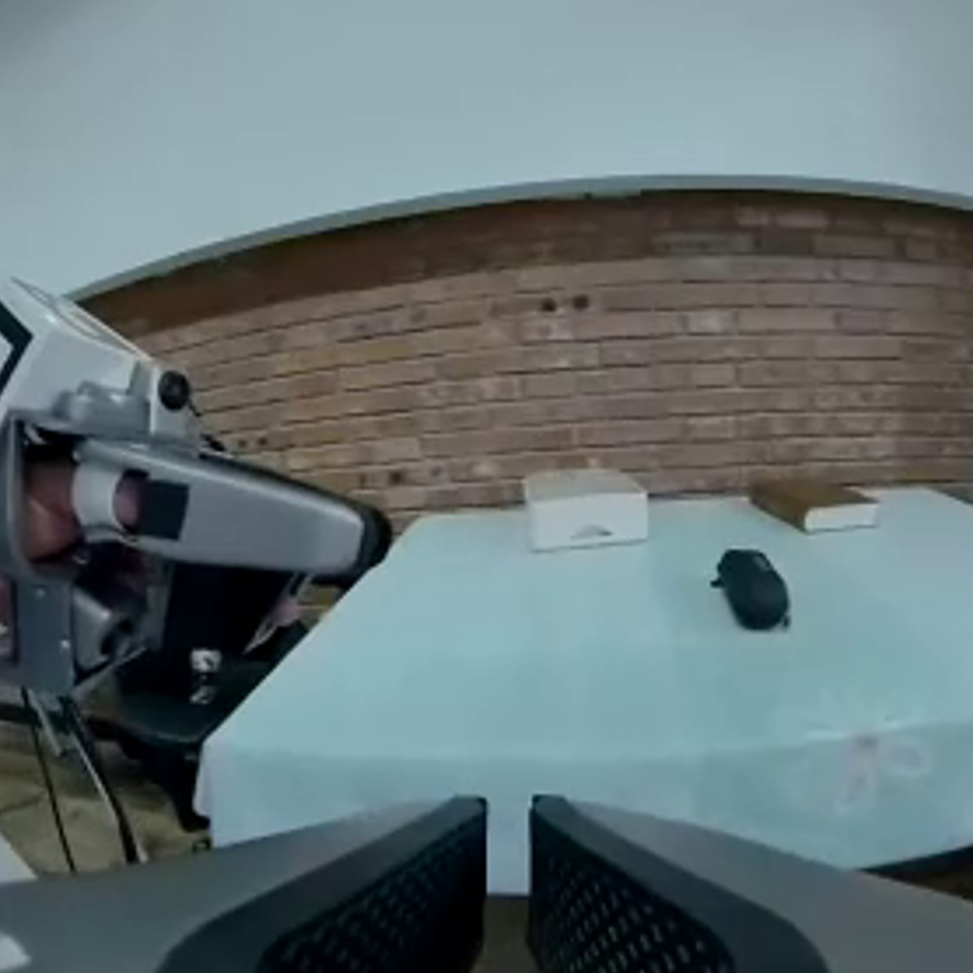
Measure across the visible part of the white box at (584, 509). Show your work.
Actual size ≈ 19.6 cm
Opposite edges: (530, 509), (645, 509)
Apparent size = 645 − 530 = 115 px
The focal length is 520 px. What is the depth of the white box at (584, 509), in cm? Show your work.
Depth = focal length × actual size ÷ apparent size = 520 × 19.6 ÷ 115 = 88.6 cm
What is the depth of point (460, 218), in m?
1.054
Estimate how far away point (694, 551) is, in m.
0.826
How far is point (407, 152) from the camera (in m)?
0.910
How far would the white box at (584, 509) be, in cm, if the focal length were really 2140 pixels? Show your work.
Depth = focal length × actual size ÷ apparent size = 2140 × 19.6 ÷ 115 = 364.7 cm
